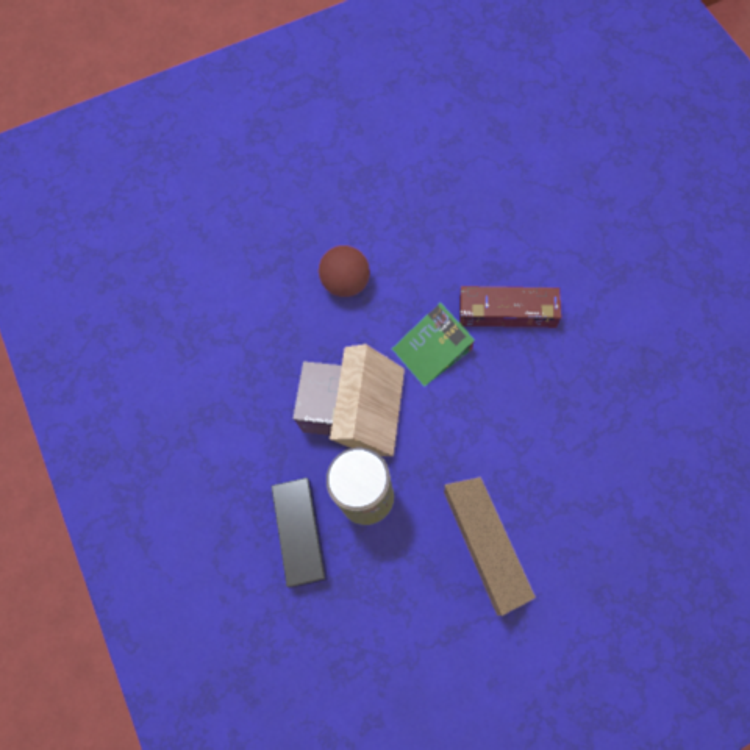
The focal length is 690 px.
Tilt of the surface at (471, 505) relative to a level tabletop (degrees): 48°
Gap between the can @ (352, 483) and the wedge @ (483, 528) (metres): 0.060 meters
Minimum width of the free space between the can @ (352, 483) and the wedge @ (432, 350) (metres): 0.124 meters
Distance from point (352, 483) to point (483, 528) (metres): 0.173 meters
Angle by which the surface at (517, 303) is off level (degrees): 0°
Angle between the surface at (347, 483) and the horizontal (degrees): 0°
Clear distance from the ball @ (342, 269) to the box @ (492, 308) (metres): 0.119 meters
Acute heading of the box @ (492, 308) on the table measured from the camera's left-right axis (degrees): 2°
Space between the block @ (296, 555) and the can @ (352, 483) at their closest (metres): 0.029 meters
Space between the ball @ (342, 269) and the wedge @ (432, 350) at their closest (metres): 0.082 meters
